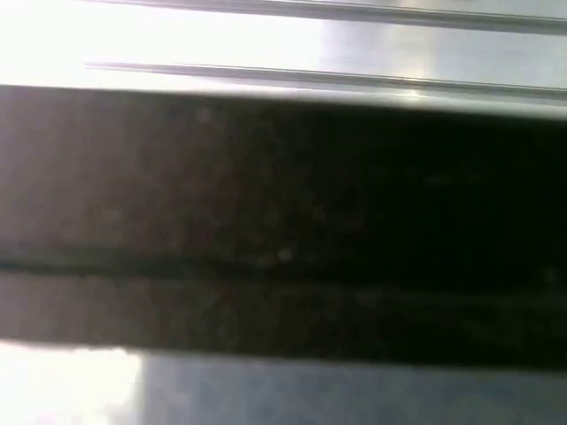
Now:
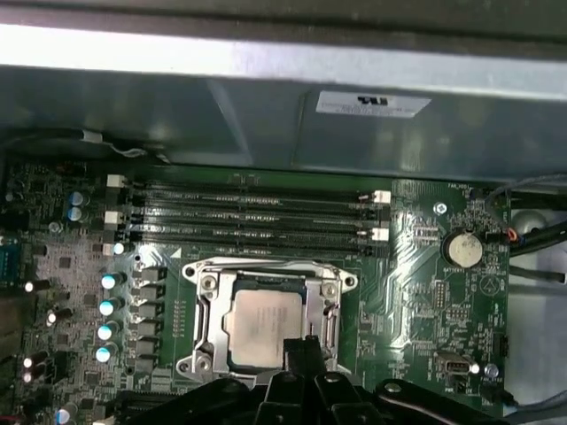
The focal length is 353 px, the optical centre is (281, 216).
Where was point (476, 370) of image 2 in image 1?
out of view
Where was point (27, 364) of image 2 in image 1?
out of view
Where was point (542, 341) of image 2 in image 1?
out of view
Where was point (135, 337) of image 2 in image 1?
out of view
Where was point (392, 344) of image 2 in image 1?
out of view
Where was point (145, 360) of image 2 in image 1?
out of view
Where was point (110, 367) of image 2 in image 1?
out of view
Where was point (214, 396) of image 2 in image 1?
on the gripper
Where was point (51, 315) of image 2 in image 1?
out of view
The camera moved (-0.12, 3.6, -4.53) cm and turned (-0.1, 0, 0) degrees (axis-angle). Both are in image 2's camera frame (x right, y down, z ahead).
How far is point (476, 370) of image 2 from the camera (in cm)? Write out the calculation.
Match in image 1: out of view, so can't triangulate
Depth ~ 19.5 cm
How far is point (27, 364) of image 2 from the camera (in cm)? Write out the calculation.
Match in image 1: out of view, so can't triangulate
Depth ~ 19.2 cm
